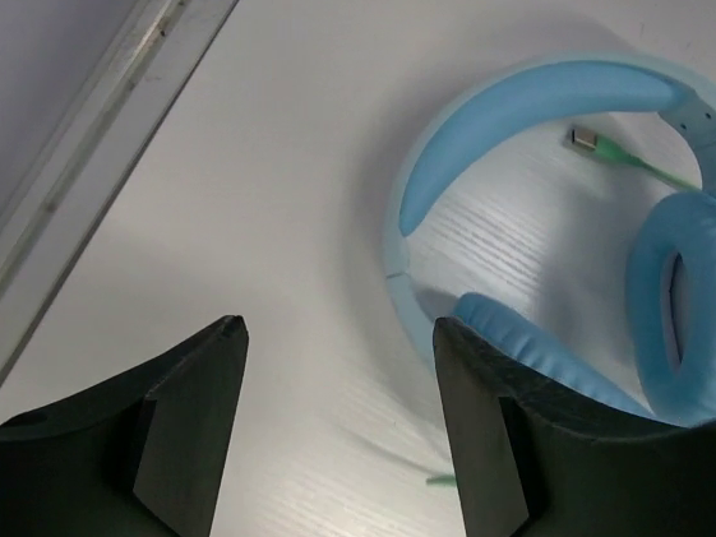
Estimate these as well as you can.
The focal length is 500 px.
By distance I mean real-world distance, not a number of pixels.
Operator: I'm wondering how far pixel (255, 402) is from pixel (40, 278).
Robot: 13.5 cm.
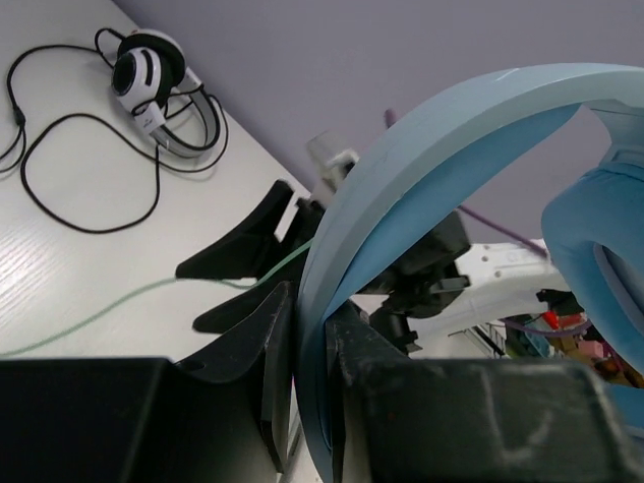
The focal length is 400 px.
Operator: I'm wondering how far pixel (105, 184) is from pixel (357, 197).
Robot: 53.5 cm.
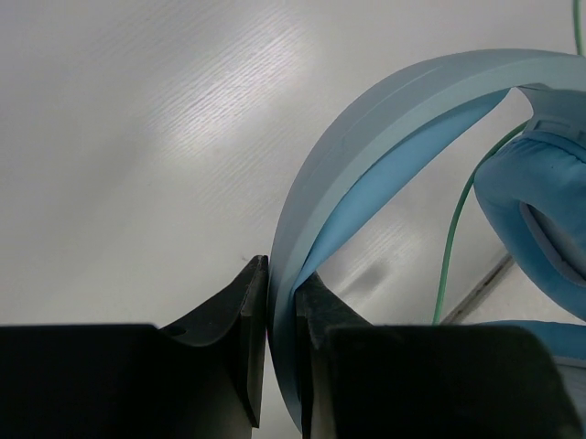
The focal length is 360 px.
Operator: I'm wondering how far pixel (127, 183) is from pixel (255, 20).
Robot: 19.3 cm.
